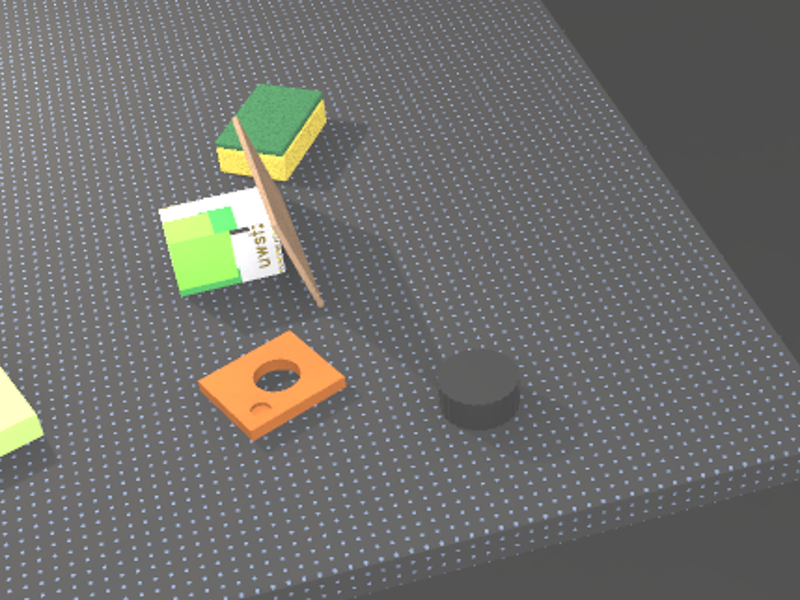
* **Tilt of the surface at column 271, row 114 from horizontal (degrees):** 0
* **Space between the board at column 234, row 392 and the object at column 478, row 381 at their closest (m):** 0.066
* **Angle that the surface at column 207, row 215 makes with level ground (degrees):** 0
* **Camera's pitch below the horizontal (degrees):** 40
